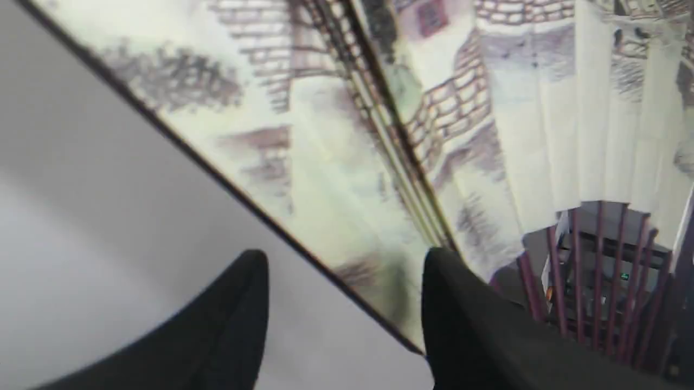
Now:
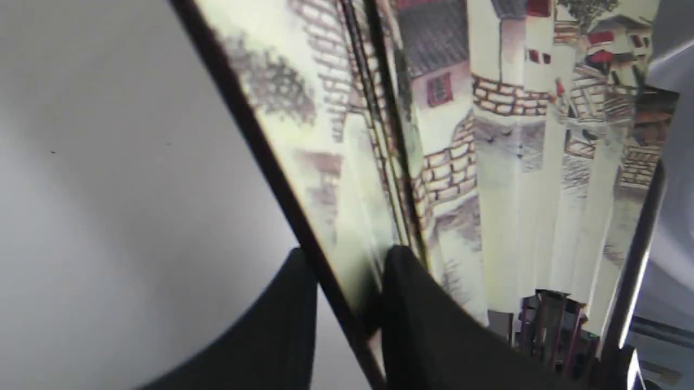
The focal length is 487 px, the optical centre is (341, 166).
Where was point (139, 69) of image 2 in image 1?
out of view
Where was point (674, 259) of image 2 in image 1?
out of view
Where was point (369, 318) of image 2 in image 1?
on the gripper
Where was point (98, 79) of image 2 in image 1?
out of view
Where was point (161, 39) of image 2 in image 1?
out of view
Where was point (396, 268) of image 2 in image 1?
on the gripper
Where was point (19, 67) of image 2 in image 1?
out of view
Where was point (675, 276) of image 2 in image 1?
out of view
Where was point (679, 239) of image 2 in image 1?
out of view
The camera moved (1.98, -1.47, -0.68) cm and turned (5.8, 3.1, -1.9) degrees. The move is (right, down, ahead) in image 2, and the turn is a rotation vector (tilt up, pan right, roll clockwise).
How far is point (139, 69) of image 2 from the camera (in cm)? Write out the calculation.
In image 1: out of view, so can't triangulate
Estimated depth ~ 23.6 cm
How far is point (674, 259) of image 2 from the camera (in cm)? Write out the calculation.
In image 1: out of view, so can't triangulate
Estimated depth ~ 213.3 cm
